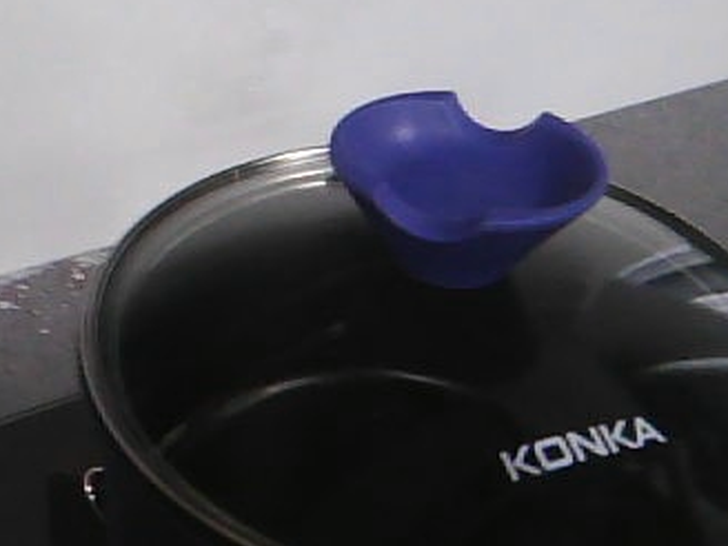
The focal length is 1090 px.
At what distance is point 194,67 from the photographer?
511 mm

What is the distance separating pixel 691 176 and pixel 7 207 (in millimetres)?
391

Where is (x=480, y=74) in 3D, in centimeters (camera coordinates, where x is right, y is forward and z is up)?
(6.7, 63.0, 11.4)

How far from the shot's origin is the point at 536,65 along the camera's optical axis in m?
0.654

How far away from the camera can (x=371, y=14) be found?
21.98 inches

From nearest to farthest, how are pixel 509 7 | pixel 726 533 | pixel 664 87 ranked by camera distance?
pixel 726 533, pixel 509 7, pixel 664 87

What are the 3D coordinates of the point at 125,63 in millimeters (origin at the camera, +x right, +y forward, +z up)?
(-108, 487, 95)

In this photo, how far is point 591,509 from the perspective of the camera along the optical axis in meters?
0.225

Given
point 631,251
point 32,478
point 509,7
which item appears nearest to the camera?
point 631,251

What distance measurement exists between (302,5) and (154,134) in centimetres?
9.6

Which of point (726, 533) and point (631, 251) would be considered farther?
point (631, 251)

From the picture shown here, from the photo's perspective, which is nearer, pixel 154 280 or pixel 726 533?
pixel 726 533

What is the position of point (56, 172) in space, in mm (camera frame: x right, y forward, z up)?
(-142, 498, 47)

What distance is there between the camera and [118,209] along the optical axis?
531mm

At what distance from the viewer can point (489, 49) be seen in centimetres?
62.3

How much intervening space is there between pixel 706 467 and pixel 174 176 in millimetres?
359

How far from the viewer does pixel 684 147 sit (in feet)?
2.245

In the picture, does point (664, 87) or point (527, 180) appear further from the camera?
point (664, 87)

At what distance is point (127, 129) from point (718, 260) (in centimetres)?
30.6

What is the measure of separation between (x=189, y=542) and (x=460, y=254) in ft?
0.262

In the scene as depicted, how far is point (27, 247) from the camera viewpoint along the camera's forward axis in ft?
1.679

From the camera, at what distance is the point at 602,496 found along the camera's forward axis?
0.745ft

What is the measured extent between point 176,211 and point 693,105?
52.7cm
